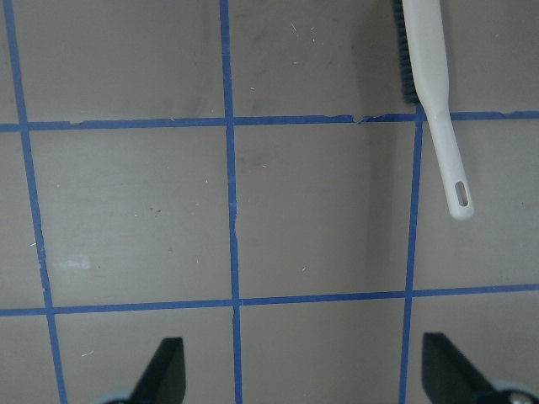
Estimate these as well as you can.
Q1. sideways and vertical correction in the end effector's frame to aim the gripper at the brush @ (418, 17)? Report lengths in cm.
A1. 14.4 right and 23.0 up

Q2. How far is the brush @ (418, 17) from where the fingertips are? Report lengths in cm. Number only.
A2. 39.6

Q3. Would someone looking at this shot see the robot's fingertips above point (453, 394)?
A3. yes

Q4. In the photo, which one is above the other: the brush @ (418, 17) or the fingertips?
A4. the brush @ (418, 17)

